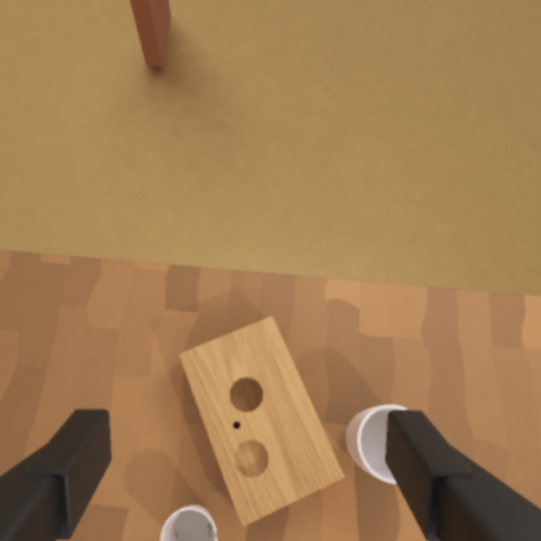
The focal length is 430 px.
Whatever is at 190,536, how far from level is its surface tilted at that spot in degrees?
Roughly 0°.

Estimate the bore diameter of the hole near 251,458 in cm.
Roughly 3.2 cm.

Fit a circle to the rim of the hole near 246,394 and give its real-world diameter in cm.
Roughly 3.3 cm.

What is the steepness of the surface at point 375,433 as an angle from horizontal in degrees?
Roughly 0°.

